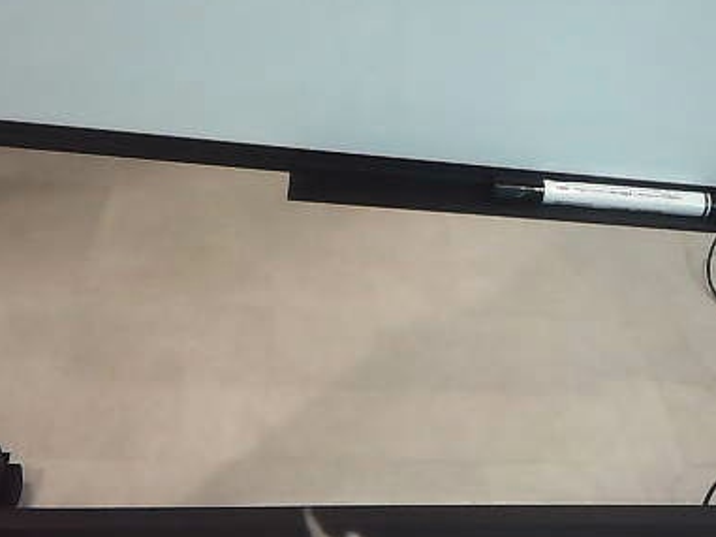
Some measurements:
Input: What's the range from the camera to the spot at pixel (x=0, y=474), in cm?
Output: 105.6cm.
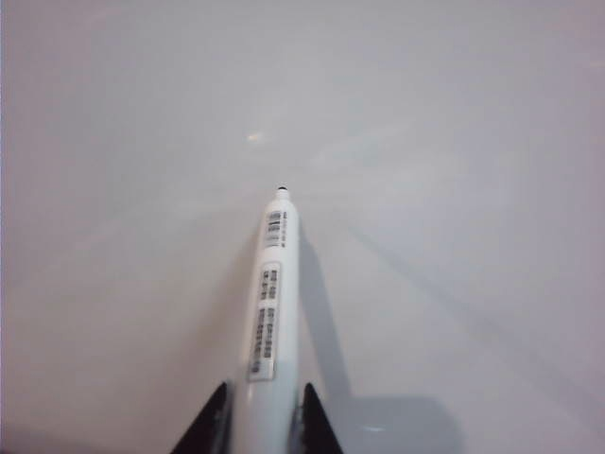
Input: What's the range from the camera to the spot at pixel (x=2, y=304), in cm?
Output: 33.7cm.
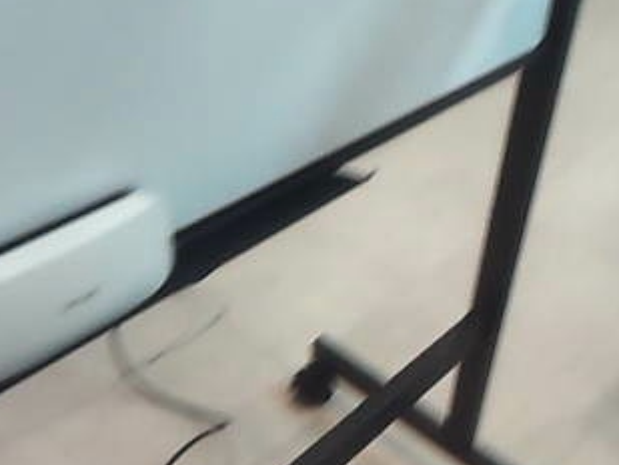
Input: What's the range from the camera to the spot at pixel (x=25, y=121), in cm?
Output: 45.8cm.
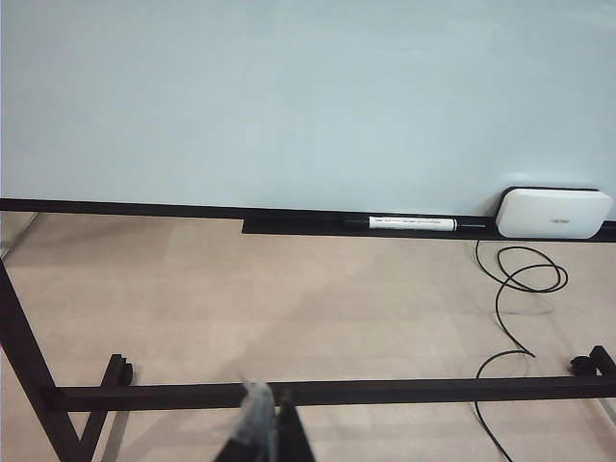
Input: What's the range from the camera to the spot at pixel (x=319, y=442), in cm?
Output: 100.5cm.
